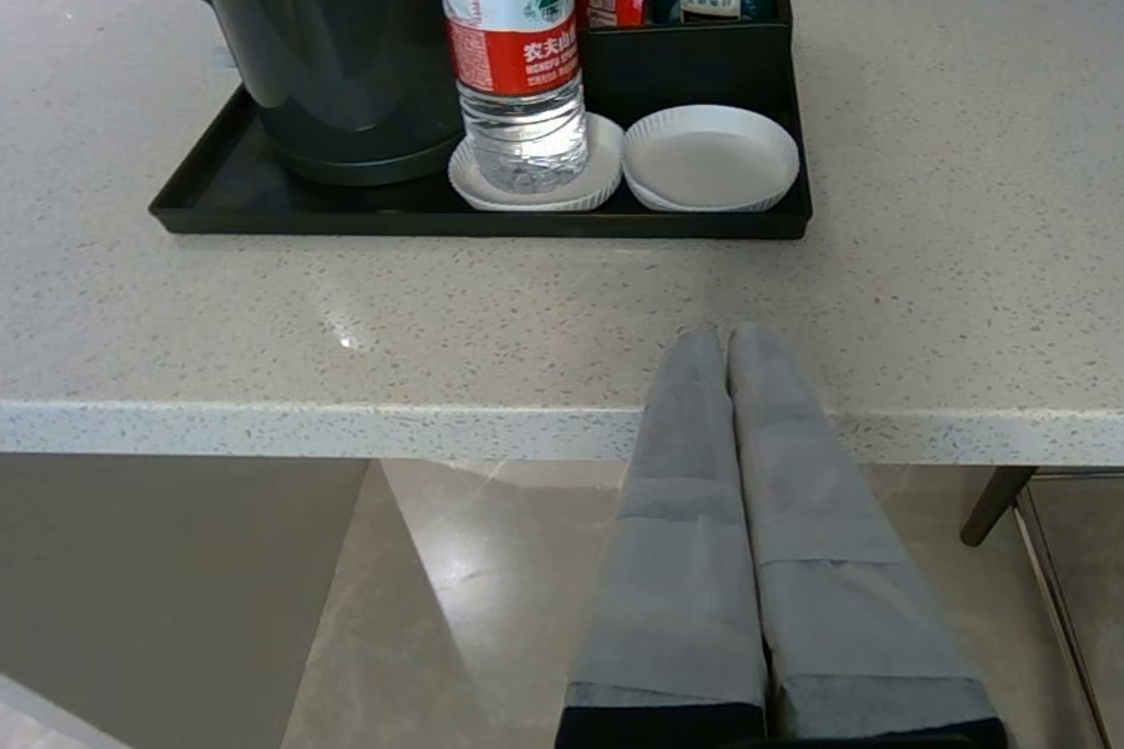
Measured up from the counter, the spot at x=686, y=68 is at 3.8 centimeters.
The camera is 27.8 centimeters above the counter.
